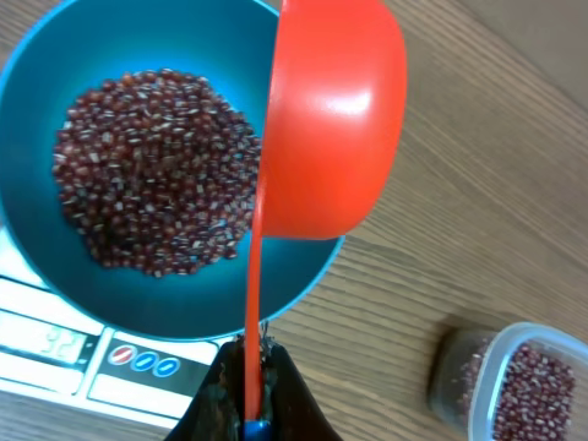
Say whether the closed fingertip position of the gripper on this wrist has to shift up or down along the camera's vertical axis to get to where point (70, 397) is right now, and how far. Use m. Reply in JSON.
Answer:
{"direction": "down", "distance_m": 0.071}

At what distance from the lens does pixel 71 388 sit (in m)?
0.23

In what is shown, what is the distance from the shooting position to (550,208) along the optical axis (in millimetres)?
443

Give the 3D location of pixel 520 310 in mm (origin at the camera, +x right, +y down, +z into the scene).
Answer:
(226, 91, 416)

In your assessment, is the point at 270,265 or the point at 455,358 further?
the point at 455,358

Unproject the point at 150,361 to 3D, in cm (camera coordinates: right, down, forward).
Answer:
(-9.0, 8.9, 24.3)

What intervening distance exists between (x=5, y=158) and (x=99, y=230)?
0.06m

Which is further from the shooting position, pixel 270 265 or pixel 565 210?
pixel 565 210

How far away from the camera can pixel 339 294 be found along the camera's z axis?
32.6 centimetres

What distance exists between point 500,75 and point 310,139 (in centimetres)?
40.4

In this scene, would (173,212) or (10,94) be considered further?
(173,212)

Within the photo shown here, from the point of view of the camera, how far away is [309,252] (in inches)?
8.46

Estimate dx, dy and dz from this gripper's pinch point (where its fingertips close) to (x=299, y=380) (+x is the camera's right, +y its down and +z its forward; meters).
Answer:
(0.008, -0.005, -0.021)

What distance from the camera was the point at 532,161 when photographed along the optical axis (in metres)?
0.43

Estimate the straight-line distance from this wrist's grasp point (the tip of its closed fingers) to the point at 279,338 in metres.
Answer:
0.21

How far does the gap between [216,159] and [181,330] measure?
0.10 metres

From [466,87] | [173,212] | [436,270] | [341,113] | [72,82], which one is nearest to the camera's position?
[341,113]

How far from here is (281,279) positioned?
0.692 ft

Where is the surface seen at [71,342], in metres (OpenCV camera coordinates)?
(-0.131, 0.072, 0.225)

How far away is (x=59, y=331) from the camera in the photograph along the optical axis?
22.2cm

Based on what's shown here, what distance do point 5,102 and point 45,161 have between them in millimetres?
42

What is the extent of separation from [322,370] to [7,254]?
9.20 inches

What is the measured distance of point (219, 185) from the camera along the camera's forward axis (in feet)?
0.78

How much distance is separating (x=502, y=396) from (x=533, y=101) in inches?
11.81

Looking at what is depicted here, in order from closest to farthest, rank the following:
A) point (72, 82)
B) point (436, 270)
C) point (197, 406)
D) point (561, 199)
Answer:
point (197, 406) → point (72, 82) → point (436, 270) → point (561, 199)

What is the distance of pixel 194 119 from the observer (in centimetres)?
23.2

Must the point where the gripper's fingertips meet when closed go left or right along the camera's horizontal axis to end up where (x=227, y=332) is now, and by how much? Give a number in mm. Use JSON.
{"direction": "left", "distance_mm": 23}
